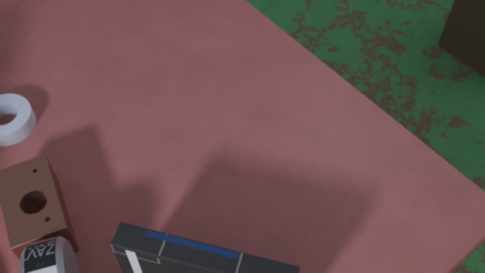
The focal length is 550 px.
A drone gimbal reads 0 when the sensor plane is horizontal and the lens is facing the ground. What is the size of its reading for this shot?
37°.
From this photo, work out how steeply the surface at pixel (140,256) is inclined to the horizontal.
90°.
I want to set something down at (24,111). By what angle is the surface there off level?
0°.
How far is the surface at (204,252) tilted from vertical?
90°.
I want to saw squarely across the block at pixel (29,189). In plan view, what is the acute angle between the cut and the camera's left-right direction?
24°.
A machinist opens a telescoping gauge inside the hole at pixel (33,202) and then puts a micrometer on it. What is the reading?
2.5 centimetres.
